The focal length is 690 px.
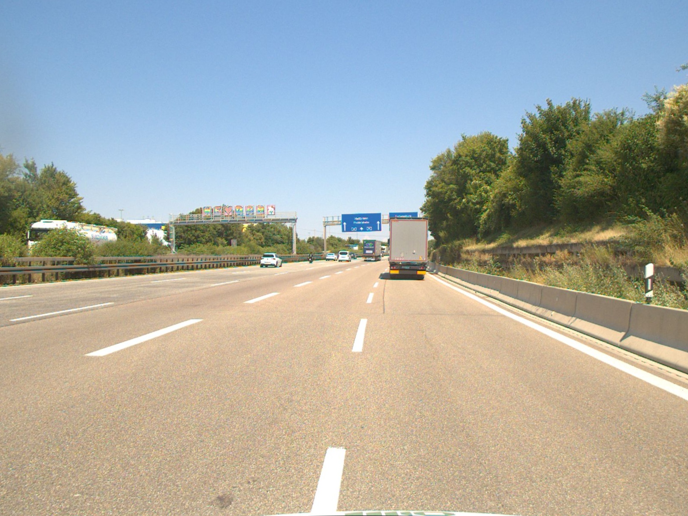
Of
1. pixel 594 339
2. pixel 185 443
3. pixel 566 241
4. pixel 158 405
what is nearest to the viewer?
pixel 185 443

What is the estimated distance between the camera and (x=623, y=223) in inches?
755

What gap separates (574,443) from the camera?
5.82m

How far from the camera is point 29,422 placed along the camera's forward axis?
21.3ft

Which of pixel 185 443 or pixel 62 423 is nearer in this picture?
pixel 185 443

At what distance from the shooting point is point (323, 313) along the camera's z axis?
62.1ft

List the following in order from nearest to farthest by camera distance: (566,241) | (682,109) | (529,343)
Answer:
(529,343)
(682,109)
(566,241)

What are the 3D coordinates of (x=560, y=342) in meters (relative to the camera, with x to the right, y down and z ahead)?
(4.12, 1.53, 13.11)

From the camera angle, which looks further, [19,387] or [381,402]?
[19,387]

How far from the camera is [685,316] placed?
1034 cm

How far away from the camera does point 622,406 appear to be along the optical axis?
7365 millimetres

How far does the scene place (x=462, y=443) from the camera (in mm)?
5563

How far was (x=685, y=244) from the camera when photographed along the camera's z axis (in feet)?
48.6

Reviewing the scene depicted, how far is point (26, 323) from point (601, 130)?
62.8ft

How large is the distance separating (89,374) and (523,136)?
25420mm

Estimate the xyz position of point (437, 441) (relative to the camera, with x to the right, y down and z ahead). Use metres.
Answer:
(0.80, 1.50, 5.95)

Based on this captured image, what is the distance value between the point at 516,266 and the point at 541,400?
903 inches

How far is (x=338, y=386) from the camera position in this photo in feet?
27.8

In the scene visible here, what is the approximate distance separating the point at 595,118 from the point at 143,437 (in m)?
23.1

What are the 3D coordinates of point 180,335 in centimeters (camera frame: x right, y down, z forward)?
(-319, 143, 1366)

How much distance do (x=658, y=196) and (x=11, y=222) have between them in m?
74.0

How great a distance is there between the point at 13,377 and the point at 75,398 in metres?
1.73
